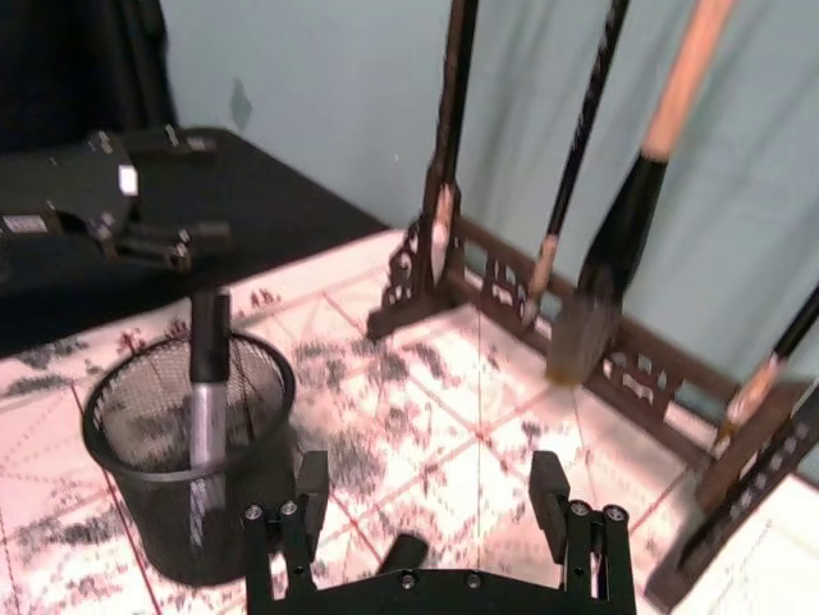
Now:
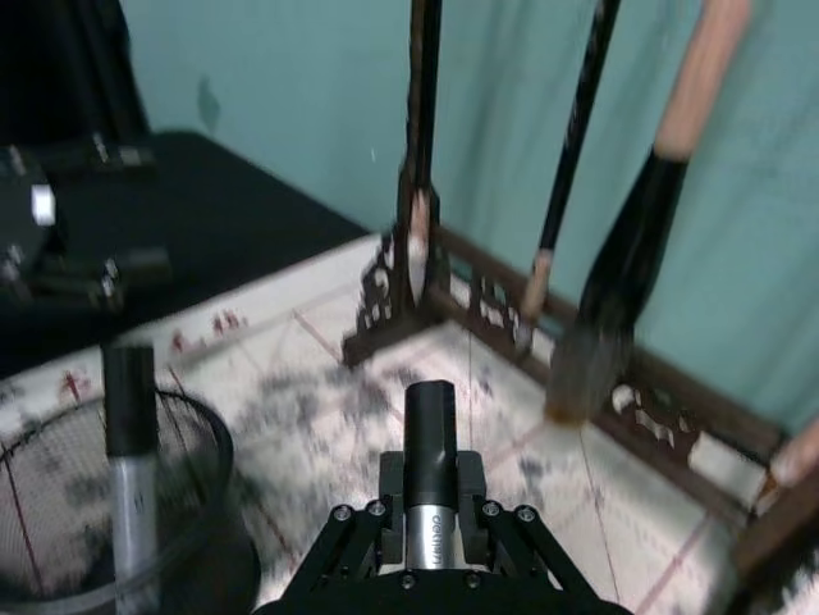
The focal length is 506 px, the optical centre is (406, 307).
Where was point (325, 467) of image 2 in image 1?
[353, 419]
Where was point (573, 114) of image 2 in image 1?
[579, 123]
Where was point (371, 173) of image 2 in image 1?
[394, 173]
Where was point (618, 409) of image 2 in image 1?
[607, 373]
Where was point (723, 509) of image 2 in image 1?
[691, 455]
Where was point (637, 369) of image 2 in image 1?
[624, 336]
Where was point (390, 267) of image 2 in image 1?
[414, 251]
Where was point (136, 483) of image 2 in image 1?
[213, 405]
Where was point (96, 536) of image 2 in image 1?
[159, 461]
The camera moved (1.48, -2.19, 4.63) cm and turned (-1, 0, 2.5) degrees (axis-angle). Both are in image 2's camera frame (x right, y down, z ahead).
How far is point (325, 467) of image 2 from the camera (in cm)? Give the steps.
In image 1: (353, 419)
Lens distortion: small
Corrected for the turn = (353, 419) rotated by (1, 0, -2.5) degrees = (358, 412)
Shift in y = 412 - 467 = -55 px
Pixels from centre = 412 - 307 = 105 px
Depth = (focal length * move down - pixels from centre * move ahead) / shift = (506 * (-2.19) - 105 * 4.63) / (-55) = (-1108.14 - 486.15) / (-55) = -1594.29 / (-55) = 29.0 cm
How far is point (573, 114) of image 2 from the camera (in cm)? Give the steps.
In image 1: (579, 123)
Lens distortion: small
Corrected for the turn = (579, 123) rotated by (1, 0, -2.5) degrees = (572, 105)
Shift in y = 105 - 114 = -9 px, too small to triangulate
Depth ~ 19.2 cm
